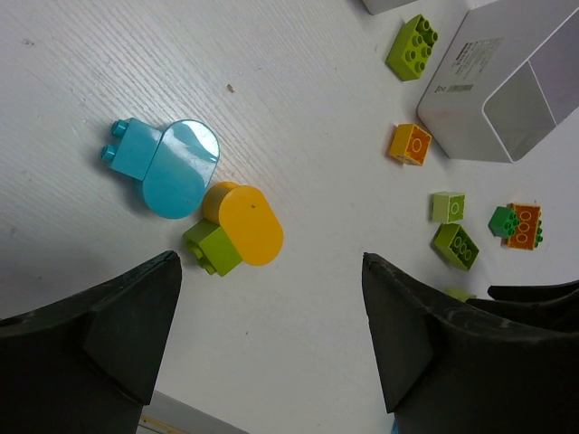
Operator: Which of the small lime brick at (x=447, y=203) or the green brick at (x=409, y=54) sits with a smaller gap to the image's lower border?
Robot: the small lime brick
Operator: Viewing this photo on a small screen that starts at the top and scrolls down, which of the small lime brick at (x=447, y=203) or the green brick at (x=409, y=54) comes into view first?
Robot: the green brick
